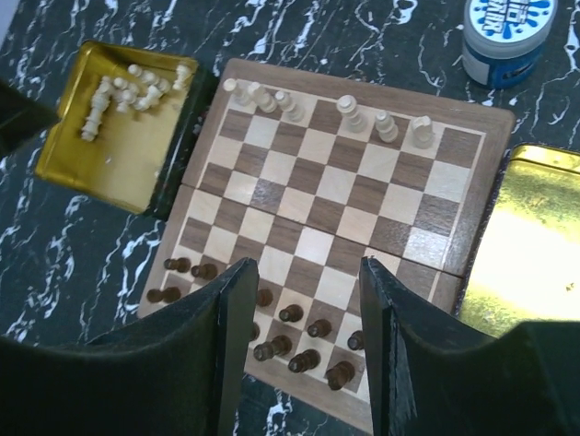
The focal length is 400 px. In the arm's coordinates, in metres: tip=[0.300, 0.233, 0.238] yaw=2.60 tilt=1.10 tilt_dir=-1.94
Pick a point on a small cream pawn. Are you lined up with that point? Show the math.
Small cream pawn: pixel (289, 106)
Spot straight below the gripper: (395, 285)
Error right in the image ≈ -0.078 m
Error up in the image ≈ 0.157 m
Image right, in the arm's axes = (cos(yaw), sin(yaw)) = (cos(2.60), sin(2.60)) = (-0.857, 0.516)
Image up, in the arm's axes = (-sin(yaw), cos(yaw)) = (-0.516, -0.857)
Move = error right × image right + error up × image up = -0.078 × (-0.857, 0.516) + 0.157 × (-0.516, -0.857) = (-0.014, -0.175) m
New position = tip + move = (0.300, 0.233) + (-0.014, -0.175) = (0.286, 0.058) m
Length of the move = √((-0.014)² + (-0.175)²) = 0.176 m
Lined up (within 0.02 m)? 0.176 ≥ 0.02, so no
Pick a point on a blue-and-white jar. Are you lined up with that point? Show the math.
Blue-and-white jar: pixel (508, 18)
Spot straight below the gripper: (395, 285)
Error right in the image ≈ 0.104 m
Error up in the image ≈ 0.190 m
Image right, in the arm's axes = (cos(yaw), sin(yaw)) = (cos(2.60), sin(2.60)) = (-0.857, 0.516)
Image up, in the arm's axes = (-sin(yaw), cos(yaw)) = (-0.516, -0.857)
Move = error right × image right + error up × image up = 0.104 × (-0.857, 0.516) + 0.190 × (-0.516, -0.857) = (-0.187, -0.109) m
New position = tip + move = (0.300, 0.233) + (-0.187, -0.109) = (0.113, 0.124) m
Length of the move = √((-0.187)² + (-0.109)²) = 0.216 m
Lined up (within 0.02 m)? 0.216 ≥ 0.02, so no
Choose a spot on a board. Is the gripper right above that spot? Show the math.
Board: pixel (305, 196)
Spot straight below the gripper: (395, 285)
Error right in the image ≈ -0.075 m
Error up in the image ≈ 0.081 m
Image right, in the arm's axes = (cos(yaw), sin(yaw)) = (cos(2.60), sin(2.60)) = (-0.857, 0.516)
Image up, in the arm's axes = (-sin(yaw), cos(yaw)) = (-0.516, -0.857)
Move = error right × image right + error up × image up = -0.075 × (-0.857, 0.516) + 0.081 × (-0.516, -0.857) = (0.022, -0.108) m
New position = tip + move = (0.300, 0.233) + (0.022, -0.108) = (0.322, 0.125) m
Length of the move = √(0.022² + (-0.108)²) = 0.110 m
Lined up (within 0.02 m)? 0.110 ≥ 0.02, so no
